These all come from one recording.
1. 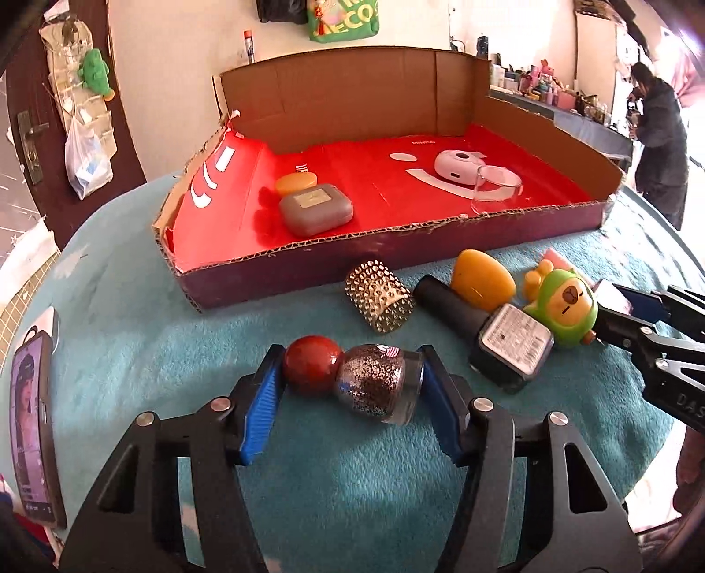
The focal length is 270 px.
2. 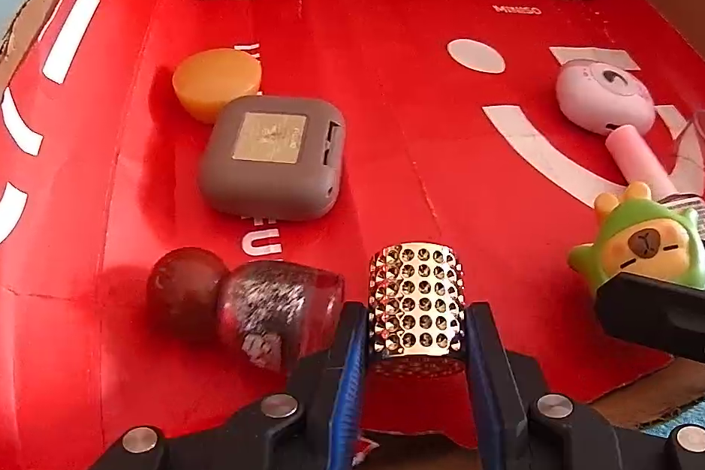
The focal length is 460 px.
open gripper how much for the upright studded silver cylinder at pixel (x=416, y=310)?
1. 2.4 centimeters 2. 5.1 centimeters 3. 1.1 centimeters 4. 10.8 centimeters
1.
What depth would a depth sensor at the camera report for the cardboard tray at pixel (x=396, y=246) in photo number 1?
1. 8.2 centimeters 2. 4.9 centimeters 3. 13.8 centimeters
3.
